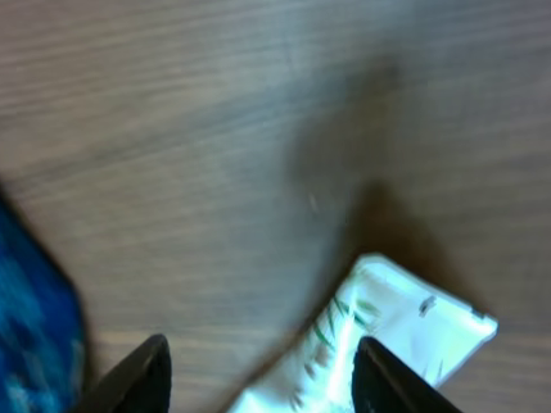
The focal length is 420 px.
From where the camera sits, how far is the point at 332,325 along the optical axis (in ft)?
0.533

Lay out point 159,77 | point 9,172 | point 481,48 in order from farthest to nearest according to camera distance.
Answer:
point 9,172 > point 159,77 > point 481,48

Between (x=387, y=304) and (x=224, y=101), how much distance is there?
0.104m

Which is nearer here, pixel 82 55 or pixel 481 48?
pixel 481 48

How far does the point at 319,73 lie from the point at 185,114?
0.192ft

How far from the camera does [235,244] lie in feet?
0.635

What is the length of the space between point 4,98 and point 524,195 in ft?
0.753

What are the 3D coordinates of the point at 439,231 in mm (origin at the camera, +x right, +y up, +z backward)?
(68, -10, -176)

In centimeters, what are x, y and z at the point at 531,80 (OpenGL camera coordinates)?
(9.1, 4.5, -15.1)

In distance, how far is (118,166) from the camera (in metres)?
0.190

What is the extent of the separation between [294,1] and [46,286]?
0.175 m

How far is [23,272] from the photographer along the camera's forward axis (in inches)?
7.71

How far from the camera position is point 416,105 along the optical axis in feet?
0.526

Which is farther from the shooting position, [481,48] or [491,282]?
[491,282]

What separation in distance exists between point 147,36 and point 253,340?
15.0 centimetres

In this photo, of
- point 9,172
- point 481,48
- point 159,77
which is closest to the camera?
point 481,48

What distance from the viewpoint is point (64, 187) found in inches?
7.82

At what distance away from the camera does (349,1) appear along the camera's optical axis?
0.499ft

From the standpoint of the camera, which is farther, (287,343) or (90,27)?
(287,343)

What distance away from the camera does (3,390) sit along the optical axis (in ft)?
0.605

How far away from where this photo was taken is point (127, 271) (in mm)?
209

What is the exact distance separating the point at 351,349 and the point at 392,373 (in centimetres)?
9.0

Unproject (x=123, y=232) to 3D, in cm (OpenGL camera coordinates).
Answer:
(-7.5, -1.3, -20.2)
